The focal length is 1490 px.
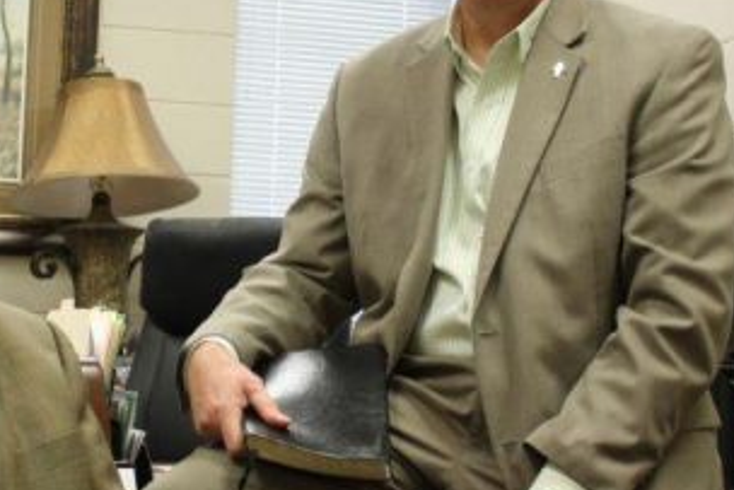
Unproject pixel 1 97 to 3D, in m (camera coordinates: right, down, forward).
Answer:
(-1.05, -0.42, 4.22)

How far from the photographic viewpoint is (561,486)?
1.67 meters

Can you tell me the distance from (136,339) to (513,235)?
2.11 m

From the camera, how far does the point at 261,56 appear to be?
4579 millimetres

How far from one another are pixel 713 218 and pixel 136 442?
1183mm

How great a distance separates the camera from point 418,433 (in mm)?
1828

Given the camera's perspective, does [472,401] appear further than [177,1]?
No

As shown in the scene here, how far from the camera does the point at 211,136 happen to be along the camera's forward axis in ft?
14.6

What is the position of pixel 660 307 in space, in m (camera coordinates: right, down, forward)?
(0.33, 0.07, 1.73)

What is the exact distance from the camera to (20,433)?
1.59m

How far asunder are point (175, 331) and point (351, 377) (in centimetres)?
171

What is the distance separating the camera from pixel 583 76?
72.8 inches

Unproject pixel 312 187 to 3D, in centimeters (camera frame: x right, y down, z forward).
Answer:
(-8, -8, 207)

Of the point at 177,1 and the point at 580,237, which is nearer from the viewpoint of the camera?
the point at 580,237

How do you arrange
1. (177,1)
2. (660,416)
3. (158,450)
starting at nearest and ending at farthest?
1. (660,416)
2. (158,450)
3. (177,1)

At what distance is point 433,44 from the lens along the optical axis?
199 cm

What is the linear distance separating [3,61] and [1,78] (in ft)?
0.16

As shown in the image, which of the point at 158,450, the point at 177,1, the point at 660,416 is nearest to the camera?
the point at 660,416

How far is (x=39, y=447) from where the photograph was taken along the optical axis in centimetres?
159

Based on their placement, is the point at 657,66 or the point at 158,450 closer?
the point at 657,66

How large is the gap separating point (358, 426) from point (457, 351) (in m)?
0.18

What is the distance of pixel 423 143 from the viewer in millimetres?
1939

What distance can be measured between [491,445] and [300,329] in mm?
349
